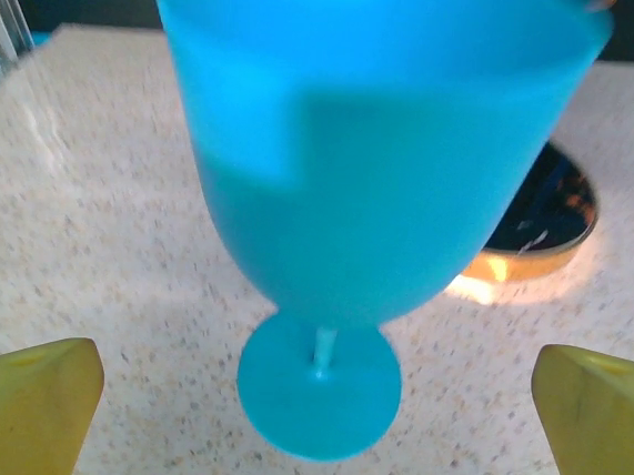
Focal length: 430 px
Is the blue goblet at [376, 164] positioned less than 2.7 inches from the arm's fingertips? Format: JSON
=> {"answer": true}
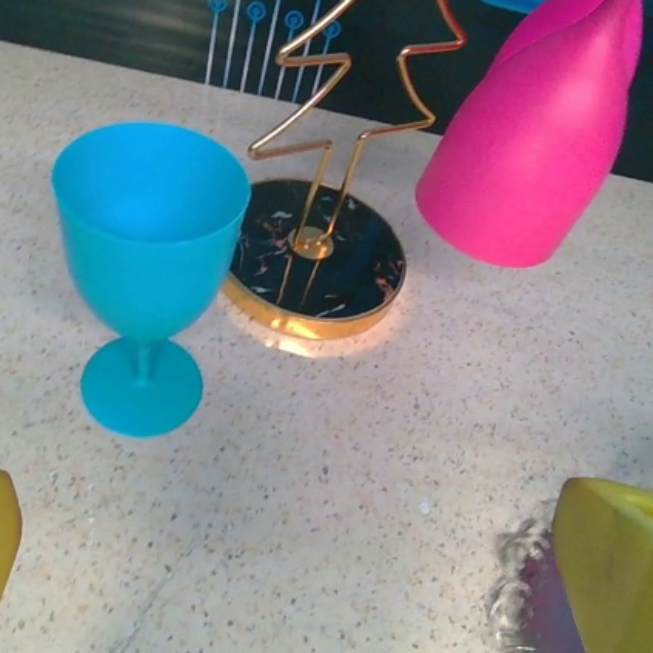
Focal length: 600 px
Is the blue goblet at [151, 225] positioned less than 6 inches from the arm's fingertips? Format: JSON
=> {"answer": false}
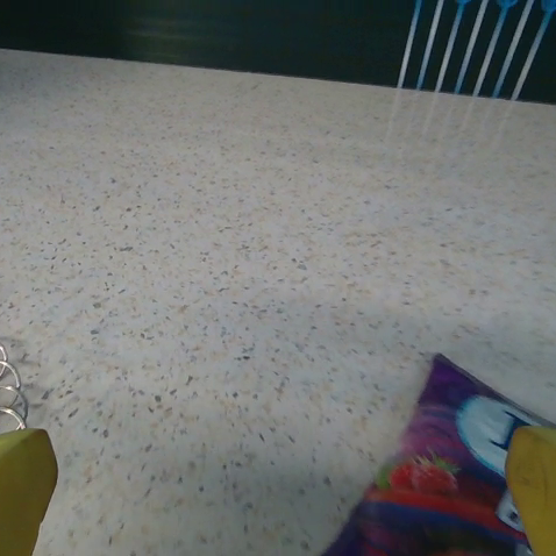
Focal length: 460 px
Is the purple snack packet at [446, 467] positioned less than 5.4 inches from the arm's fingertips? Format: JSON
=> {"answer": true}
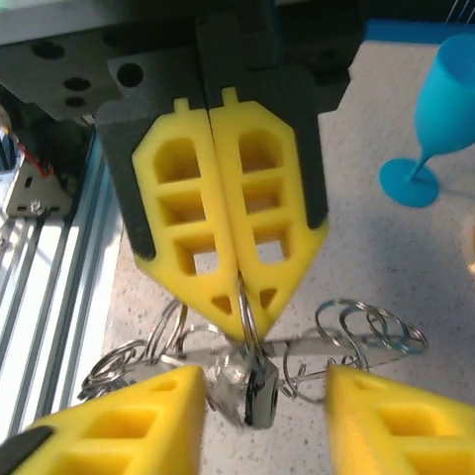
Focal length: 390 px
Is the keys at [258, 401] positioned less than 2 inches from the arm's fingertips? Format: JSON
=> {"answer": true}
